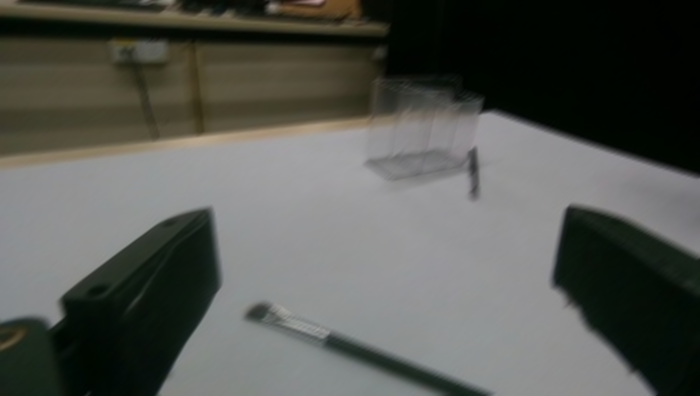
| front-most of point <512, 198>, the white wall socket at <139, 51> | point <512, 198> |
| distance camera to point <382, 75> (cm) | 188.7 |
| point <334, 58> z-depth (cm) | 168.8 |
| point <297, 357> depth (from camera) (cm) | 19.5 |
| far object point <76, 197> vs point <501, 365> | point <76, 197> |
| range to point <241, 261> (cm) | 25.9 |
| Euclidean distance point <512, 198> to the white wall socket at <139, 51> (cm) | 134.0 |
